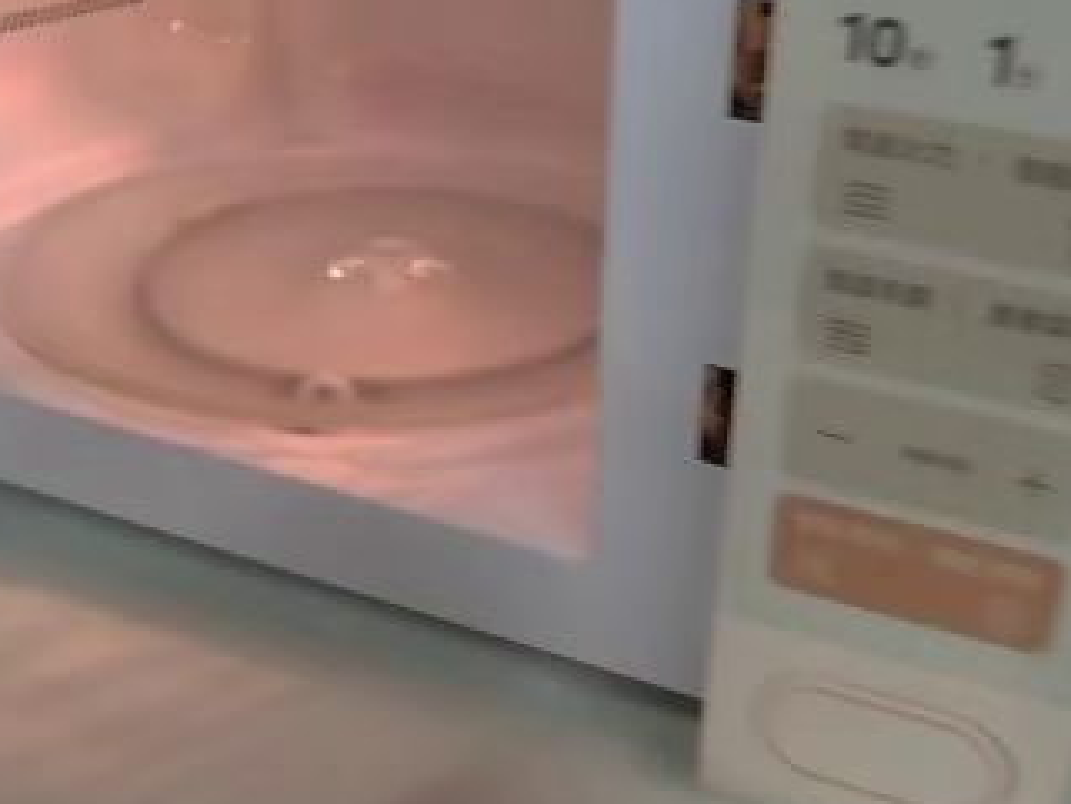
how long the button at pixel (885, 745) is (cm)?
Taking its longest dimension, the button at pixel (885, 745) measures about 6 centimetres.
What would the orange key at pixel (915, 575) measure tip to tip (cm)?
In the real world, the longest dimension of the orange key at pixel (915, 575) is about 6 centimetres.
